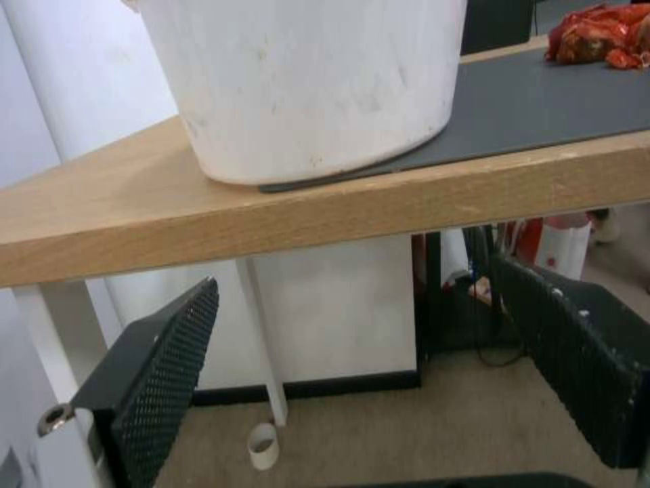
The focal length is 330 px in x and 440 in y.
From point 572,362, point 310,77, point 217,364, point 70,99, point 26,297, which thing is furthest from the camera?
point 217,364

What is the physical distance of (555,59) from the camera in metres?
0.36

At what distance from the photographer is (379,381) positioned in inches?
41.86

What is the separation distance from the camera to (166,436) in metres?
0.09

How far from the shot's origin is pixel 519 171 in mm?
158

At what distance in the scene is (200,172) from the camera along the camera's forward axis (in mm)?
250

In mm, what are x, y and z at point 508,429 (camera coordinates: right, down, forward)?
(514, 362, 903)

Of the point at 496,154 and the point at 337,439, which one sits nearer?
the point at 496,154

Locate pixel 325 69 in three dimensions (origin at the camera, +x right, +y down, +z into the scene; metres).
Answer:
(0.002, -0.063, 0.149)

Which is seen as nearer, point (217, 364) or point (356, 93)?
point (356, 93)

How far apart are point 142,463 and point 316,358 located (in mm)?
1008

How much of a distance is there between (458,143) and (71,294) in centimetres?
28.3

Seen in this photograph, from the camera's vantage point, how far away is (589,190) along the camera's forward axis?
15.7 cm

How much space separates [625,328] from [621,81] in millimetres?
251

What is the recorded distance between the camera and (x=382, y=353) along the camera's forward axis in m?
1.03

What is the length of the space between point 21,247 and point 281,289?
784mm

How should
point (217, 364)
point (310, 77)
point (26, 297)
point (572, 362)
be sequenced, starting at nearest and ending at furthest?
1. point (572, 362)
2. point (310, 77)
3. point (26, 297)
4. point (217, 364)

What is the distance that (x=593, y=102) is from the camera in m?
0.21

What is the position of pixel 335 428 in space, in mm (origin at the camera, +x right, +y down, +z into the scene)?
(42, 397, 999)

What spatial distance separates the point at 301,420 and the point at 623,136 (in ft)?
3.29

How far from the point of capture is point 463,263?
1180 mm

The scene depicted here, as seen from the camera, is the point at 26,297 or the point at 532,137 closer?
the point at 532,137

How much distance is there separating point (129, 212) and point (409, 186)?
16.7 cm
